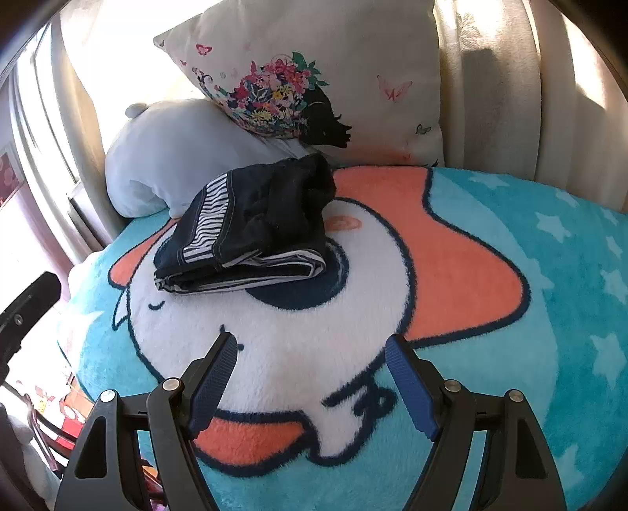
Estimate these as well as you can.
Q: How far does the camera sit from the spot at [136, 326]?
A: 20.2 cm
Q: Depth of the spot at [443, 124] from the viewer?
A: 25.1 cm
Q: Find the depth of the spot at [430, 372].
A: 7.8 cm
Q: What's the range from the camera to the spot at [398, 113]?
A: 22.3 cm
